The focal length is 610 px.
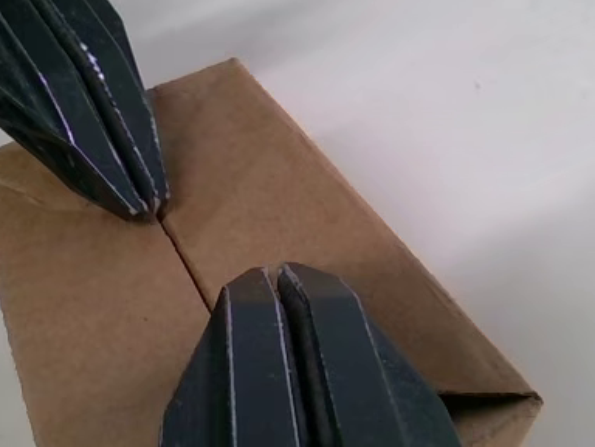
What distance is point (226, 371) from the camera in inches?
2.55

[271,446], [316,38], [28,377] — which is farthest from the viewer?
[316,38]

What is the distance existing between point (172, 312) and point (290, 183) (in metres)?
0.04

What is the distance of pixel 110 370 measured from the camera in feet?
0.32

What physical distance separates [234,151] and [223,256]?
28 millimetres

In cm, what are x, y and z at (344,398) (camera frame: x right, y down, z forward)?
(0.5, 1.8, 6.4)

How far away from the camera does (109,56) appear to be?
0.394ft

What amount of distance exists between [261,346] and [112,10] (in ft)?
0.29

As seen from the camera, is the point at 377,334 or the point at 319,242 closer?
the point at 377,334

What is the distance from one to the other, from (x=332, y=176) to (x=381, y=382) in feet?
0.20

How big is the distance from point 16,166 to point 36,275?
0.108 feet

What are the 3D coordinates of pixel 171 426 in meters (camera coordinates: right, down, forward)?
(-0.014, 0.022, 0.063)

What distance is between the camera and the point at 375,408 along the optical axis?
0.06 metres

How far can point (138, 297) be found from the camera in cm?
10.6

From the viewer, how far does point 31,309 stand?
4.20 inches

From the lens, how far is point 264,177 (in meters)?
0.12

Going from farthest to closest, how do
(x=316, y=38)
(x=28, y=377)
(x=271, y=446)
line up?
(x=316, y=38), (x=28, y=377), (x=271, y=446)

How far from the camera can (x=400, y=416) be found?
6.4 cm

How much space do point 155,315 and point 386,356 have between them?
0.154 feet

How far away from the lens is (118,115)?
118 millimetres

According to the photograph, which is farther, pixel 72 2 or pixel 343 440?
pixel 72 2

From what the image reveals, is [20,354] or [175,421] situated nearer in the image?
[175,421]

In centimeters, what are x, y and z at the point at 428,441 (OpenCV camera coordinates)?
(1.3, 2.2, 6.3)
